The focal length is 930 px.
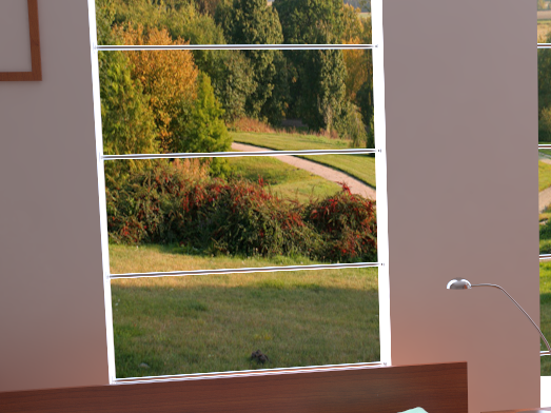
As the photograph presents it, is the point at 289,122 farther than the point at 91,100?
Yes

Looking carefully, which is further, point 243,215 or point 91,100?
point 243,215

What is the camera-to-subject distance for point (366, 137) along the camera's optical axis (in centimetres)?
506

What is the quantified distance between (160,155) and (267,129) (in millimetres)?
2068

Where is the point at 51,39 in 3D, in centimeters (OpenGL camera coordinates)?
(-66, 49, -289)

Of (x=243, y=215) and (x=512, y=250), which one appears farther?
(x=243, y=215)

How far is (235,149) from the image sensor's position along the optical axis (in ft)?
16.5

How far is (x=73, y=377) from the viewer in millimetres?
2938

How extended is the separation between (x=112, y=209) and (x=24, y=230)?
6.66 feet

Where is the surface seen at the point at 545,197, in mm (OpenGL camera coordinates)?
(1466, 52, -4980)

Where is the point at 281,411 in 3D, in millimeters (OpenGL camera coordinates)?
(18, -603, -2735)

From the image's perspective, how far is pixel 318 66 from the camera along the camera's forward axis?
504 cm

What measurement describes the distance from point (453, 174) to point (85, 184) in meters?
1.15

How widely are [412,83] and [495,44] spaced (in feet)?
0.99

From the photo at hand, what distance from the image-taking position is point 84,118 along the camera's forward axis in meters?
2.91

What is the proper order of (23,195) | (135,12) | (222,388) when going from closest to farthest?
1. (222,388)
2. (23,195)
3. (135,12)

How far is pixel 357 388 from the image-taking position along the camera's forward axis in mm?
2748

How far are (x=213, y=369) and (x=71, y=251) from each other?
2281 mm

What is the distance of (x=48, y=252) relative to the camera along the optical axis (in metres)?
2.92

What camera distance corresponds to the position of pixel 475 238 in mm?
3012

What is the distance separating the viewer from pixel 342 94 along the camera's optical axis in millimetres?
5049

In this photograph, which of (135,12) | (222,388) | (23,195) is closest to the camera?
(222,388)

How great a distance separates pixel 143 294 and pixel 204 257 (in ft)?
1.22
